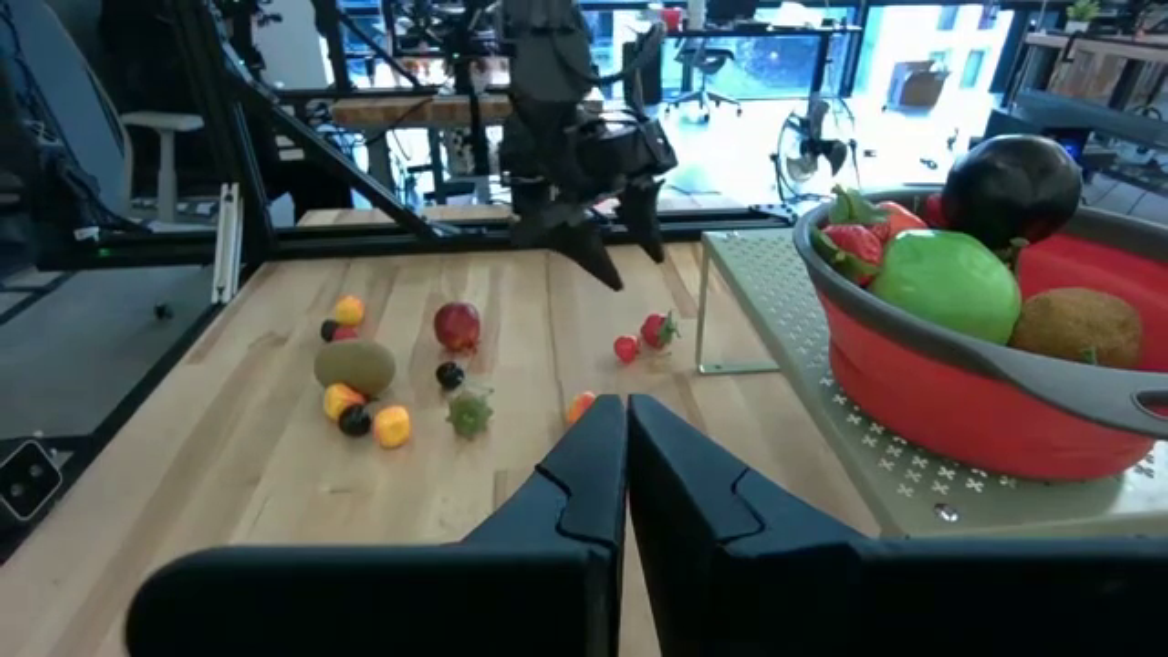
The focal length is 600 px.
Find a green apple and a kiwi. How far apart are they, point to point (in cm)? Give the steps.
Green apple: pixel (946, 281), depth ≈ 25.5 cm
Kiwi: pixel (354, 364), depth ≈ 51.1 cm
Difference across the image ≈ 35.7 cm
Depth difference = 51.1 - 25.5 = 25.6 cm
Total distance = √(difference across the image² + depth difference²) = √(35.7² + 25.6²) = 43.9 cm
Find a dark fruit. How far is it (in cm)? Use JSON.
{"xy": [451, 375], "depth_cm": 53.2}
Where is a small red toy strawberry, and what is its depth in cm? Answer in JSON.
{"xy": [659, 329], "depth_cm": 58.7}
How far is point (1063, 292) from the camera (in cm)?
26.6
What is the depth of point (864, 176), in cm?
357.7
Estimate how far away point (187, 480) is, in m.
0.443
